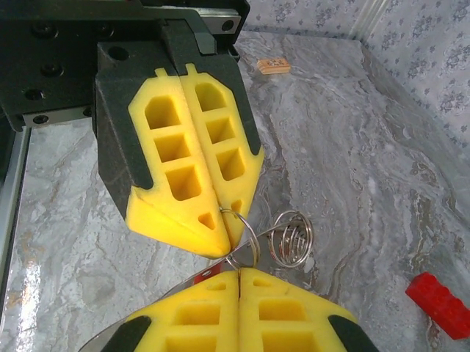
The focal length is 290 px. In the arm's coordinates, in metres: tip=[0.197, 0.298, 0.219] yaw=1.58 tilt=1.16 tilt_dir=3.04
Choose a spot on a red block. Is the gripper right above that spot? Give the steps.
Red block: at (446, 309)
Going straight down, the gripper lands: below the picture
Offset right in the picture ~ 0.276 m
Offset up in the picture ~ 0.053 m
Picture right, in the arm's axes = (cos(yaw), sin(yaw)) = (cos(1.58), sin(1.58)) = (-0.009, 1.000)
Picture up, in the arm's axes = (-sin(yaw), cos(yaw)) = (-1.000, -0.009)
Move = offset right * picture right + offset up * picture up = 0.276 * (-0.009, 1.000) + 0.053 * (-1.000, -0.009) = (-0.055, 0.276) m
New position = tip + move = (0.197, 0.298) + (-0.055, 0.276) = (0.142, 0.574) m
Length of the move = sqrt((-0.055)**2 + 0.276**2) = 0.281 m
Lined up (within 0.02 m)? 0.281 >= 0.02, so no
